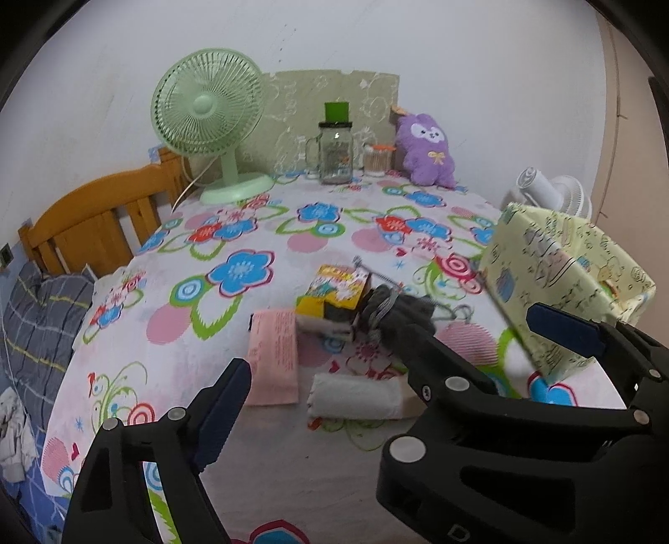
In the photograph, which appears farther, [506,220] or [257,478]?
[506,220]

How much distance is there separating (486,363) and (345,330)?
0.12m

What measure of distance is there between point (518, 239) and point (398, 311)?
13.7 centimetres

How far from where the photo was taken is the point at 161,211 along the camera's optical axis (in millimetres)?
600

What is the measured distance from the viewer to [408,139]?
522 mm

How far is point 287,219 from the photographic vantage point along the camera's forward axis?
392mm

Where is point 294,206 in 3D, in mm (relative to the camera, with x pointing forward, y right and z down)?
(433, -75, -153)

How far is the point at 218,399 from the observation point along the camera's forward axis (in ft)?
0.27

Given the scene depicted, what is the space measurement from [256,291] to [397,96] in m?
0.62

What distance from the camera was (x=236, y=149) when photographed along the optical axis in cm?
55.6

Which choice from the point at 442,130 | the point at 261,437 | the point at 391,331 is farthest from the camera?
the point at 442,130

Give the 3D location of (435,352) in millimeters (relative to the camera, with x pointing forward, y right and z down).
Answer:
(84, 34, 21)

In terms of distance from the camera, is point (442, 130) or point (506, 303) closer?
point (506, 303)

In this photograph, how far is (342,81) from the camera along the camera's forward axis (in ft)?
1.58

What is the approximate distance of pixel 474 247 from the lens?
32.7 cm

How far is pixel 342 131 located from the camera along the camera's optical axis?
45.8cm

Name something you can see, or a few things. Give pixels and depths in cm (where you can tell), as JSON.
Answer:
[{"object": "flat pink packet", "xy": [274, 356], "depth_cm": 18.7}, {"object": "plaid cloth", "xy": [33, 327]}, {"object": "glass jar", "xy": [336, 154]}, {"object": "purple plush", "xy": [425, 151], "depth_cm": 51.0}, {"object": "wooden chair", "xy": [92, 226]}, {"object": "yellow packet", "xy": [334, 288], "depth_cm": 22.3}]

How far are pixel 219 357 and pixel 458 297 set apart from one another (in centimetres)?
23.7
